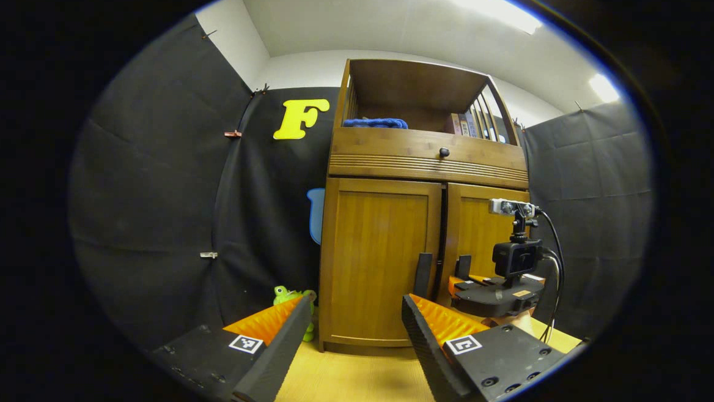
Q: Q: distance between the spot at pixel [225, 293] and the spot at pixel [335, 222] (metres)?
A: It comes to 0.871 m.
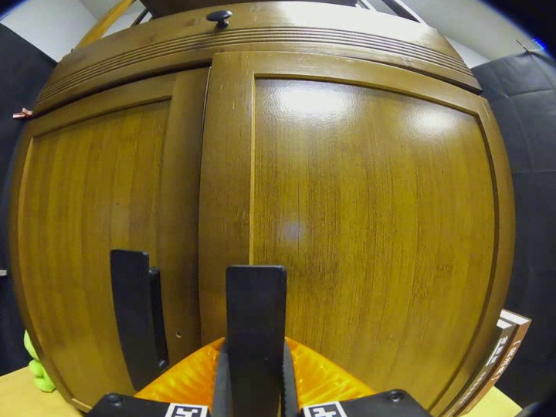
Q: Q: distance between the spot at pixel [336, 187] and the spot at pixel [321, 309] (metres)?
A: It comes to 0.092 m.
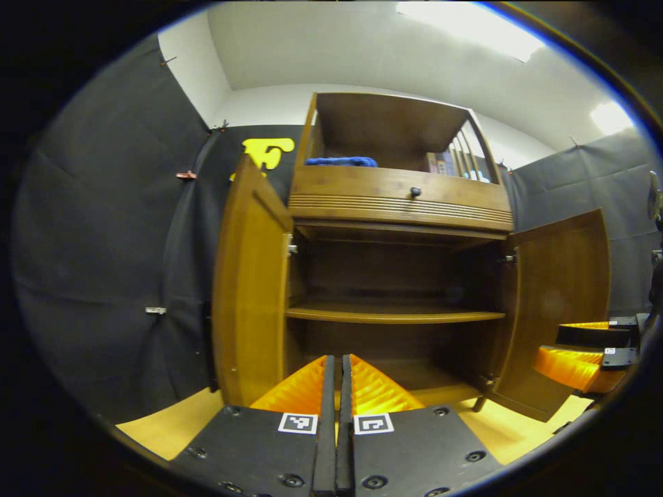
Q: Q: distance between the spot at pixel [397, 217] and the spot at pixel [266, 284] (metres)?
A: It comes to 0.326 m.
